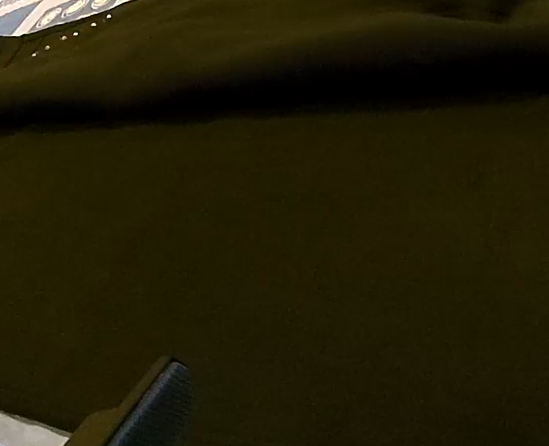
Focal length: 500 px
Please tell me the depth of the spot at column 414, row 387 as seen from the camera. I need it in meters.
Depth: 0.145 meters.
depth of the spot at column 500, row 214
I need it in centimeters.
It's roughly 17.4 centimeters from the lens.
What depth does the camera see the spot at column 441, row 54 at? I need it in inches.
Maybe 8.7 inches.
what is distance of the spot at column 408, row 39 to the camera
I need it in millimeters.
Its depth is about 227 millimeters.
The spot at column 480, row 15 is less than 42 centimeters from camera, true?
Yes
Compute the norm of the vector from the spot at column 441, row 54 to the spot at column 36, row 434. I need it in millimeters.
About 256 millimeters, straight-line.
